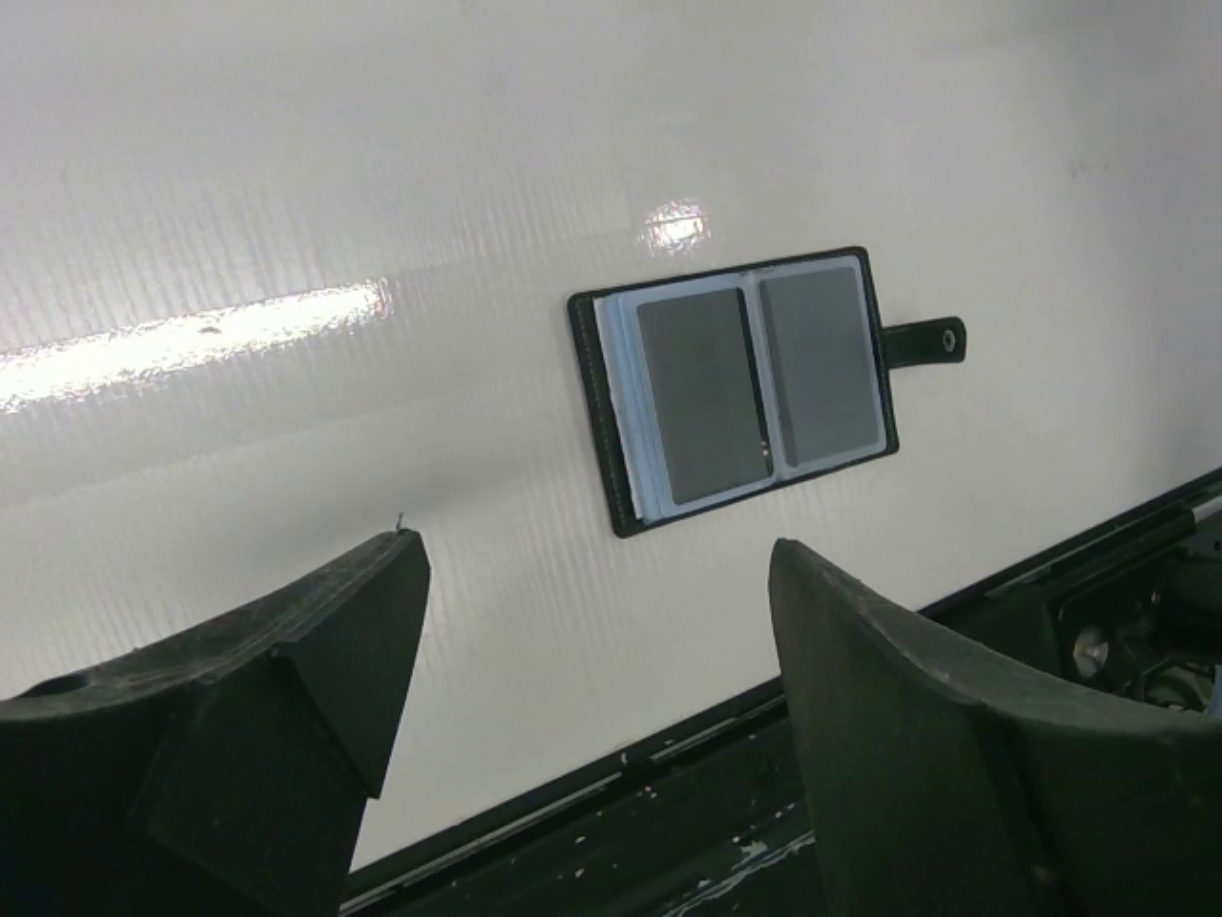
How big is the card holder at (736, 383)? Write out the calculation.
Real size ≈ 17.3 cm
Opposite edges: (590, 418), (964, 342)
Size in the image = √((964 - 590)² + (418 - 342)²) = 382 px
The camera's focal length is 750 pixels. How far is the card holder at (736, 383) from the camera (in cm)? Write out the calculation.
Depth = focal length × real size / size in the image = 750 × 17.3 / 382 = 34.0 cm
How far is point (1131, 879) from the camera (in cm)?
4.8
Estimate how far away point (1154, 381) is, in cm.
45.3
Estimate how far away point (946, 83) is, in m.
0.377
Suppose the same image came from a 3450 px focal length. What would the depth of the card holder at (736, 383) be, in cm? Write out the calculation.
Depth = focal length × real size / size in the image = 3450 × 17.3 / 382 = 156.2 cm
